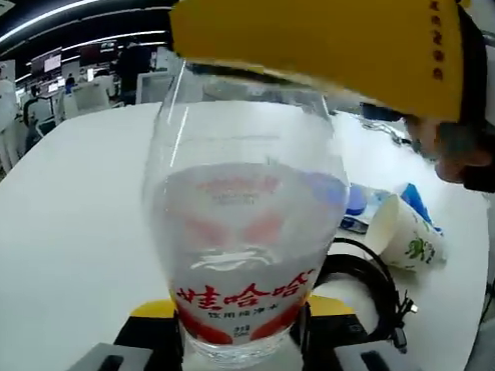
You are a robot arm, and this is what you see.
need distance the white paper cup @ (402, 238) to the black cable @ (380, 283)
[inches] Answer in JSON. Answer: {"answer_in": 1.9}
